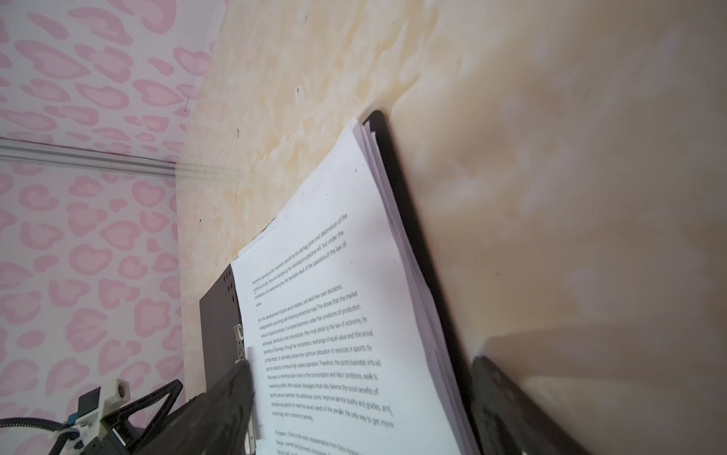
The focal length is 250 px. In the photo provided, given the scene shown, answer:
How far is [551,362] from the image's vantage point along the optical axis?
0.080 metres

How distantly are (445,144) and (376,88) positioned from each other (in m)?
0.054

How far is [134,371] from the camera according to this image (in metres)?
0.614

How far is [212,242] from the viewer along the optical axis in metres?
0.398

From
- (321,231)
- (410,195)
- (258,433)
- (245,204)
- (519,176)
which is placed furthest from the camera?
(245,204)

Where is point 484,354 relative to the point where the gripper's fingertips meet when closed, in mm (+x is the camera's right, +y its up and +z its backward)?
(47, 7, 0)

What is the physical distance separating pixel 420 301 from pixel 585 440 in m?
0.060

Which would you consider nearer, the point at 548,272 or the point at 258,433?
the point at 548,272

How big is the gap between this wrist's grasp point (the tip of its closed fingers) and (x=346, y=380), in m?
0.053

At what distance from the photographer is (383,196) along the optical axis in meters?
0.124

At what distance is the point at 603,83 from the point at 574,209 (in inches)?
1.30

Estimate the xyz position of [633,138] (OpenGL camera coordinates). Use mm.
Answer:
(71, 22, -66)

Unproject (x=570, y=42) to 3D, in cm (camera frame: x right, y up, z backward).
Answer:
(6.2, 5.2, -7.6)

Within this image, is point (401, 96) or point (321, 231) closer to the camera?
point (401, 96)

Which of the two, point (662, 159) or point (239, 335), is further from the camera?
point (239, 335)

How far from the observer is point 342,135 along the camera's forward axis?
0.149 m

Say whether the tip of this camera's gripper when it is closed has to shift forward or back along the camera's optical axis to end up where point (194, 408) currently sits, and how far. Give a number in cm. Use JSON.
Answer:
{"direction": "back", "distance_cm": 2.4}

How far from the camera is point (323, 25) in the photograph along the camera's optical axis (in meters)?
0.169

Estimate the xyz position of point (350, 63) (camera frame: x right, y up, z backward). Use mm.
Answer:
(-6, 90, -149)

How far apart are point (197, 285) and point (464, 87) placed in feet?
1.791

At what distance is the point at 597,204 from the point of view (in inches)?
2.82

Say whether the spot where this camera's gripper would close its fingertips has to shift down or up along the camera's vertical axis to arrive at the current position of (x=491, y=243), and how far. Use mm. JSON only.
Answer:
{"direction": "up", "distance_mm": 45}

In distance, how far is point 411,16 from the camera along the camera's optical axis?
0.117 metres

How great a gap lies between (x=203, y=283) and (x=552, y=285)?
1.619 feet

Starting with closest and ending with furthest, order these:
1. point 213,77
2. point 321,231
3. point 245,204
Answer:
point 321,231 < point 245,204 < point 213,77

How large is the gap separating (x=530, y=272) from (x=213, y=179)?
42.5 centimetres

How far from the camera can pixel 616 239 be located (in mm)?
69
